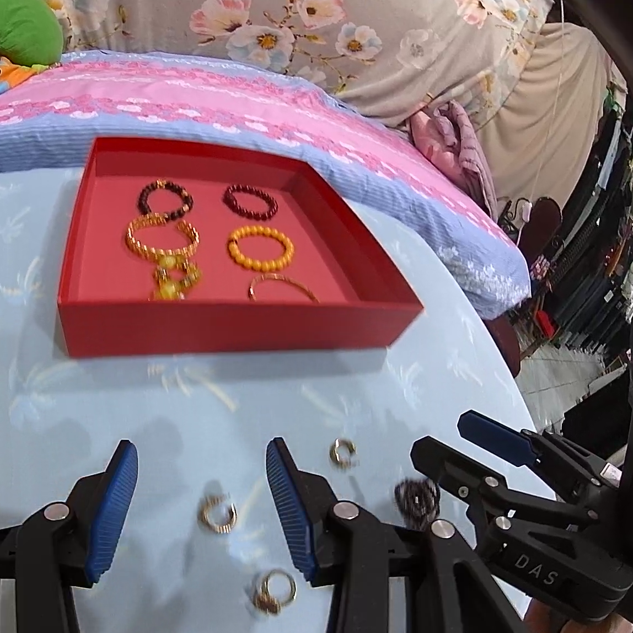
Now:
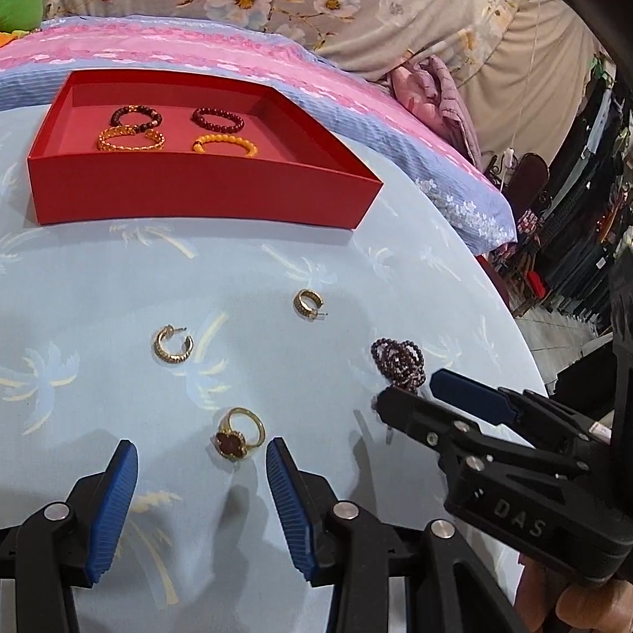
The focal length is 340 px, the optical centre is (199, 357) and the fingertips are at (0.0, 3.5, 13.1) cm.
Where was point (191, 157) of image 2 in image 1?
[234, 306]
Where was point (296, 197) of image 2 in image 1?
[339, 331]
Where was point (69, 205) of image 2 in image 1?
[102, 342]
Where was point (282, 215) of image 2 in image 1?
[322, 346]
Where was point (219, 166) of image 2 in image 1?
[263, 312]
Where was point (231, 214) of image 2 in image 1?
[271, 349]
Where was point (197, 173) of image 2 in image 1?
[239, 318]
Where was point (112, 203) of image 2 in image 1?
[149, 341]
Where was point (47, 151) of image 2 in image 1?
[75, 275]
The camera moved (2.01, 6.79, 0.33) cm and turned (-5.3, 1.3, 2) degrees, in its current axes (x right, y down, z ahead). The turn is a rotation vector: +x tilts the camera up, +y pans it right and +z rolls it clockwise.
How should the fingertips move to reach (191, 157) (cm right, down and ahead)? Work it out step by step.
Same point in image 1: (234, 306)
Lens distortion: too large to triangulate
Depth by eye: about 16.5 cm
Right of the camera: about -0.5 cm
Down from the camera: about -11.1 cm
From the fingertips = (right, down, depth) - fingertips = (-0.5, -11.1, 16.5) - (0.0, 3.5, 13.1) = (-0.5, -14.6, 3.4) cm
Is that point where the fingertips would close? no
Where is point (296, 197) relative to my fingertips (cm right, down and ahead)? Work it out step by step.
Same point in image 1: (339, 331)
Lens distortion: too large to triangulate
Depth by eye: about 20.5 cm
Right of the camera: about 6.5 cm
Down from the camera: about -10.8 cm
From the fingertips = (right, down, depth) - fingertips = (6.5, -10.8, 20.5) - (0.0, 3.5, 13.1) = (6.5, -14.3, 7.4) cm
Is that point where the fingertips would close? no
